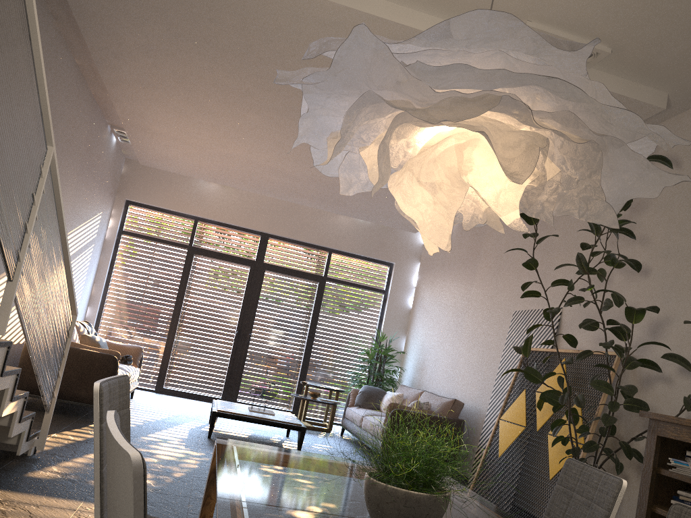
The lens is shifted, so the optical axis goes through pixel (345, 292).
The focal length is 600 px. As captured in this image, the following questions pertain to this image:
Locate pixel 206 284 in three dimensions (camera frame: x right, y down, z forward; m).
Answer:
(-2.29, -0.12, 9.82)

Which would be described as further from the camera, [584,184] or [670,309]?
[670,309]

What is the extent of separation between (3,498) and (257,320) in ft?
22.0

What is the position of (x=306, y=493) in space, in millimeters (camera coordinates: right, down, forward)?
(-113, 586, 1735)

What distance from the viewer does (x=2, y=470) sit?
12.4ft

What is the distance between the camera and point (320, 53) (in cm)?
139

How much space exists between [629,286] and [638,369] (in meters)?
0.72

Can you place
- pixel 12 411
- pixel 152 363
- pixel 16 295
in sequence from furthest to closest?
1. pixel 152 363
2. pixel 12 411
3. pixel 16 295

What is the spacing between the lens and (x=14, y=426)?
372cm

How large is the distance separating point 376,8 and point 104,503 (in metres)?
3.57

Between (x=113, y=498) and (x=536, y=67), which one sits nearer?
(x=113, y=498)

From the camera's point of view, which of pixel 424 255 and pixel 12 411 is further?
pixel 424 255

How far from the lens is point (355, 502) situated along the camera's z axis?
1.74 m

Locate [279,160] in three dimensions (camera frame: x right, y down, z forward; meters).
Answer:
(-0.84, -1.68, 7.64)

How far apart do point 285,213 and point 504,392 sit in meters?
5.14

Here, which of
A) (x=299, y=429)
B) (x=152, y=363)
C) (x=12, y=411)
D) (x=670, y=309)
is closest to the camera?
(x=12, y=411)

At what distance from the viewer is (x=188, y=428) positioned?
6754 mm

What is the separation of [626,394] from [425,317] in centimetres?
586

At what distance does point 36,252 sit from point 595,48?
3766 mm

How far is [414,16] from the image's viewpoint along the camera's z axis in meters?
4.10

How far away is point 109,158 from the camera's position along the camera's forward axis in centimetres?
849

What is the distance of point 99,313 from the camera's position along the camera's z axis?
9.38 meters

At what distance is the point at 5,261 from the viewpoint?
283cm
